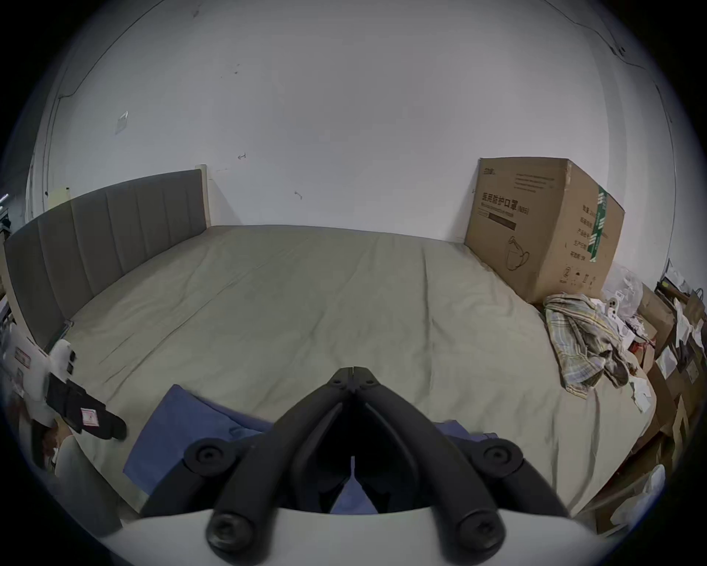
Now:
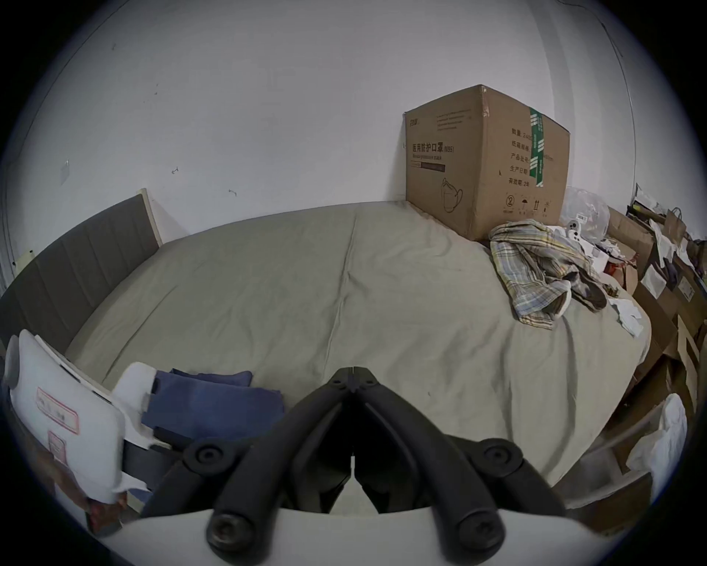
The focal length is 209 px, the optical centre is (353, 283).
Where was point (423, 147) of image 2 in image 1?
[495, 199]
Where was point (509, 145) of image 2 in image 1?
[578, 220]
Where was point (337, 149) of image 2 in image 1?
[412, 179]
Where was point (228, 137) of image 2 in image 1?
[306, 138]
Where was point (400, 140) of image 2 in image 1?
[471, 185]
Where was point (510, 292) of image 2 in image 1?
[561, 361]
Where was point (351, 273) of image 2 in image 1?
[434, 319]
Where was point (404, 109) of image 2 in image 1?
[481, 156]
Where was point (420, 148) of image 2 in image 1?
[491, 199]
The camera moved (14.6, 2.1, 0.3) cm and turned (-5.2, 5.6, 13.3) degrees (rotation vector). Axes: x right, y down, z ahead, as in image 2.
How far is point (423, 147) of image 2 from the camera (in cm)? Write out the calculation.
Match in image 1: (495, 199)
Lens distortion: too large to triangulate
Estimated depth ~ 75.8 cm
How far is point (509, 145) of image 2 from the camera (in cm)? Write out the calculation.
Match in image 1: (578, 220)
Lens distortion: too large to triangulate
Estimated depth ~ 42.1 cm
